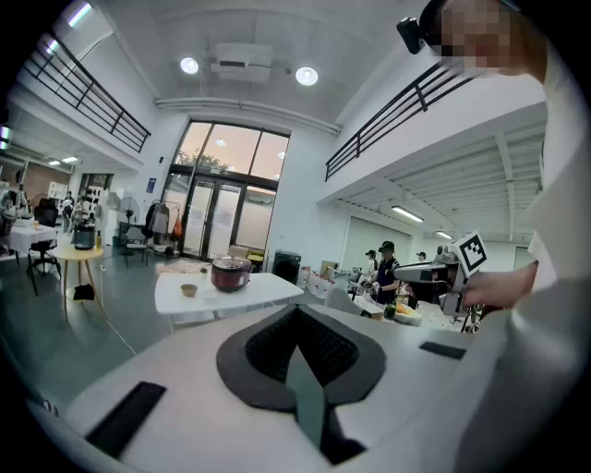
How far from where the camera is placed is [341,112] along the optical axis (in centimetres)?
326.7

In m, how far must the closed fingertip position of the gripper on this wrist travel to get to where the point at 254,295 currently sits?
1.06

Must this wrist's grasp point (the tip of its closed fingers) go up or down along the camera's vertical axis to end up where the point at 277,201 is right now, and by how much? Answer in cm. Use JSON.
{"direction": "up", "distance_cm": 103.4}

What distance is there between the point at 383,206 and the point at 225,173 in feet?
15.93

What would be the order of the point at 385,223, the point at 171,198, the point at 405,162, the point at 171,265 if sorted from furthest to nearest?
the point at 385,223 > the point at 171,198 > the point at 171,265 > the point at 405,162

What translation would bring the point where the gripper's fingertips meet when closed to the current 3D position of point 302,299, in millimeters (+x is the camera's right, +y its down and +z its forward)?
(106, 1358, 2843)

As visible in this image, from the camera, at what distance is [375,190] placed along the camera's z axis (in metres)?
2.87

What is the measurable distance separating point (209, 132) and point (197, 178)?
164.2 centimetres

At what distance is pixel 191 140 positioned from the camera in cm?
330.7

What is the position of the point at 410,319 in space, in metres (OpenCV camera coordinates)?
(2.724, 1.991, 2.516)

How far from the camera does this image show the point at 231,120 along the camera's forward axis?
3466 mm

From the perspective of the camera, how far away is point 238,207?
384.6 centimetres

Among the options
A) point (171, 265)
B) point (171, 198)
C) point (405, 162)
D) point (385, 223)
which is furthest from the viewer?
point (385, 223)

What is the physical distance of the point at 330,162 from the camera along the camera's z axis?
386.4 centimetres

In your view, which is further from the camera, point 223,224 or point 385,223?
point 385,223

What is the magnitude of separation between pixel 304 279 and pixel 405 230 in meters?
4.97

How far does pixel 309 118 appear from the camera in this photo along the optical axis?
344.7 centimetres

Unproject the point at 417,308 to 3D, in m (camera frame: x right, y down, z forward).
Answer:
(3.830, 2.275, 3.320)

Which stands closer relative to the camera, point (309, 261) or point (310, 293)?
point (310, 293)

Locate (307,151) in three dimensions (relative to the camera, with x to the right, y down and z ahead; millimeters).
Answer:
(331, -2640, 3939)

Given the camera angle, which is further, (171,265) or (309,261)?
(309,261)

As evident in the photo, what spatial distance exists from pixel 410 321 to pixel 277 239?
4.04 m

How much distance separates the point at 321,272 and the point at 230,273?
3592 millimetres

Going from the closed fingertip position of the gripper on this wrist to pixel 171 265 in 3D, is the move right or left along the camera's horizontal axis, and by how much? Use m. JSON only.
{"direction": "left", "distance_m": 3.033}

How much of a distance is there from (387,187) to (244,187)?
3.67 metres

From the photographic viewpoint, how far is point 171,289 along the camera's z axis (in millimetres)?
704

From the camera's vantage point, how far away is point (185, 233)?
11.331 feet
